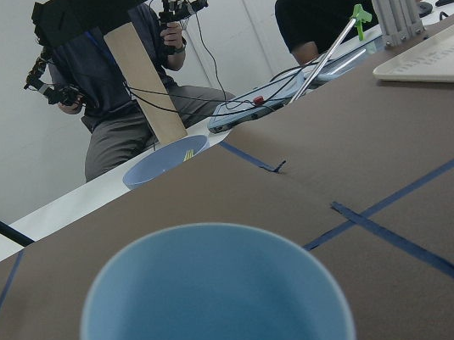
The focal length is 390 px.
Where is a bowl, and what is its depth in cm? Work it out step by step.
Position in the image: (166, 158)
Edges: (123, 181), (206, 136)
Size in pixels = √((206 - 123)² + (181 - 136)²) = 94 px
Actual size ≈ 19.8 cm
Depth = focal length × actual size / size in pixels = 390 × 19.8 / 94 = 82.1 cm
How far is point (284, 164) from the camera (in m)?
0.509
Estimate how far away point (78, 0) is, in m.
1.148
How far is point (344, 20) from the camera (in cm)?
161.0
